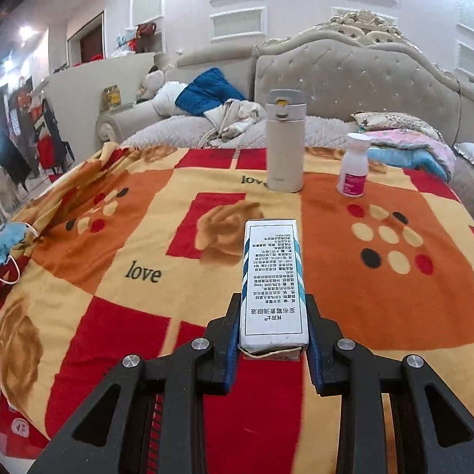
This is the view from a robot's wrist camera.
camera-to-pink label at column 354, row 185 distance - 14.5 in.
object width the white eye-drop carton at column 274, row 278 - 1.1 in.
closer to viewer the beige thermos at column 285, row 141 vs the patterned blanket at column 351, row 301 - The patterned blanket.
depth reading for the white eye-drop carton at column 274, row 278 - 4.2 in.
